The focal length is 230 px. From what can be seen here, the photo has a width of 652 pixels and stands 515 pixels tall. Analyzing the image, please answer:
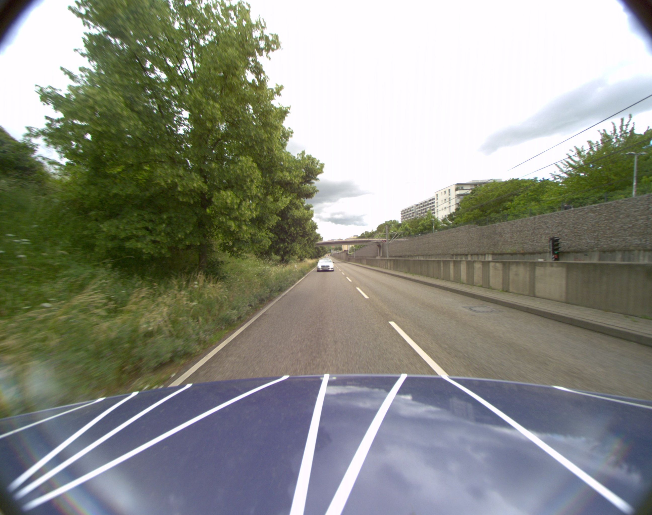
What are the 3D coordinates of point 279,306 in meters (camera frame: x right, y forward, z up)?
(-1.68, 8.14, -1.64)

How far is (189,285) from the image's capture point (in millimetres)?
7766

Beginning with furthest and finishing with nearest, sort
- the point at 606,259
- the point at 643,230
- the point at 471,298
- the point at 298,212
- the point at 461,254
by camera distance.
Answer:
the point at 461,254 → the point at 298,212 → the point at 606,259 → the point at 643,230 → the point at 471,298

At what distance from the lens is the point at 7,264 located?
4661 millimetres

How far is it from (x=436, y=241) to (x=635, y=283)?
30.1 meters

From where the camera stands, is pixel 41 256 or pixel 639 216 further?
pixel 639 216

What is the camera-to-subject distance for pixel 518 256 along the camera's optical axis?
58.2 feet

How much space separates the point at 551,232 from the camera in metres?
15.7

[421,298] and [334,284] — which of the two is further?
[334,284]

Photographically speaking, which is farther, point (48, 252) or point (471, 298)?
point (471, 298)

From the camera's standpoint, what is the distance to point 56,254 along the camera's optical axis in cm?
565

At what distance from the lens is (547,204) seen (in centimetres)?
2783

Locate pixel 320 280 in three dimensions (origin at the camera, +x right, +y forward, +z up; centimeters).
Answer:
(-47, 1685, -147)

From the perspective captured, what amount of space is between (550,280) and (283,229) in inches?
752

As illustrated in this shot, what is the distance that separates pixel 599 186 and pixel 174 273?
38321 millimetres

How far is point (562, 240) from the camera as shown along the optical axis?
47.8 ft

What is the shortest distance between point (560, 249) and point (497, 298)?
1149 cm

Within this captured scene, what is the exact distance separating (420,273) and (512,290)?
23.6 ft

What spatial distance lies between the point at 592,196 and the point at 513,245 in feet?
40.8

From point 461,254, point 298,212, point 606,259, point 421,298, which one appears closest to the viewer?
point 421,298

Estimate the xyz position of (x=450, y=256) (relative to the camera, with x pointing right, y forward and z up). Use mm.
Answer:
(14939, 27666, 414)

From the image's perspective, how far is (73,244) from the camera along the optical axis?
22.6 ft

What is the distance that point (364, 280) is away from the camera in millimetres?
15683
